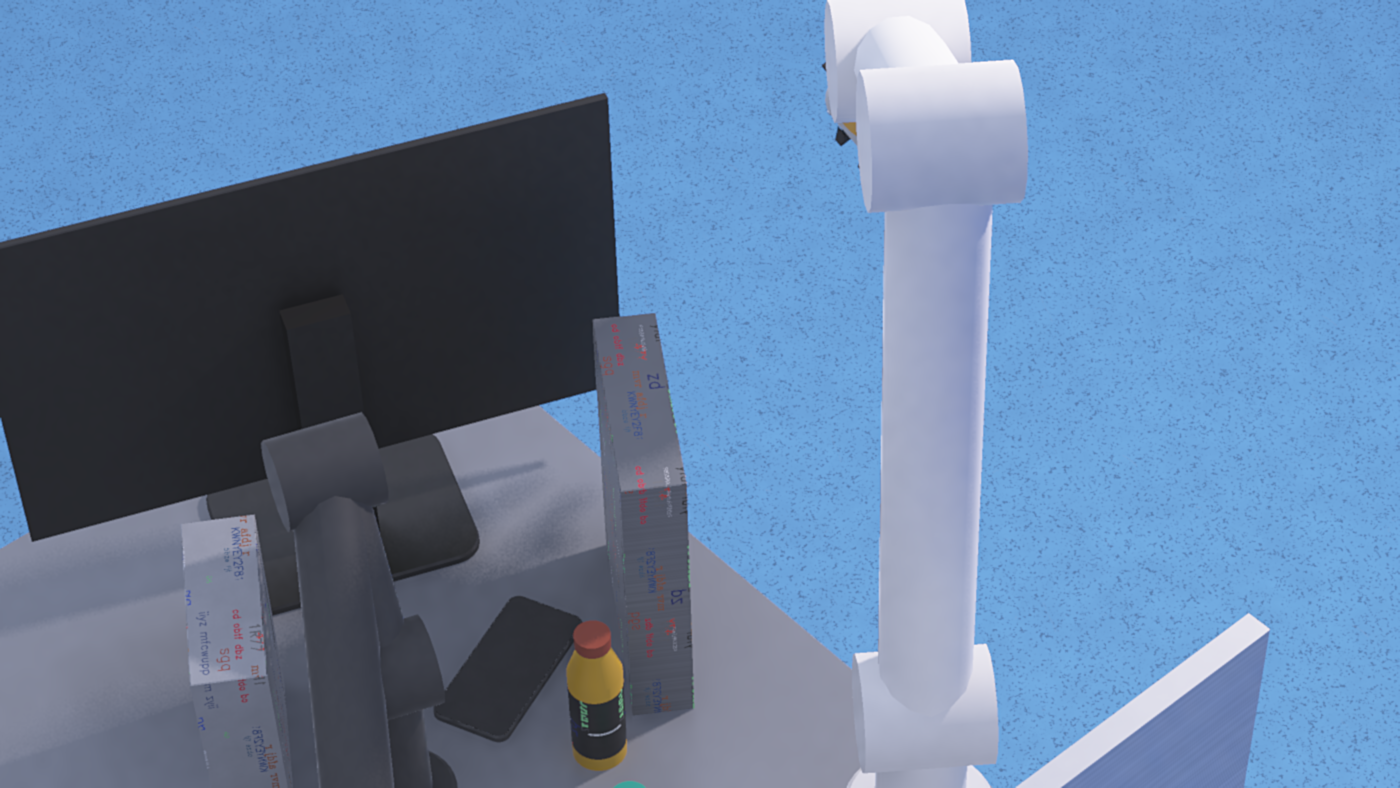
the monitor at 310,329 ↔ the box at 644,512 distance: 1.1 feet.
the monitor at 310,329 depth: 8.6 feet.
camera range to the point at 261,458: 9.0 feet.
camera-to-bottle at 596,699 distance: 8.5 feet.
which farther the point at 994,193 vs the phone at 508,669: The phone at 508,669.
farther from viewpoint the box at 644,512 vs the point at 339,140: The point at 339,140.
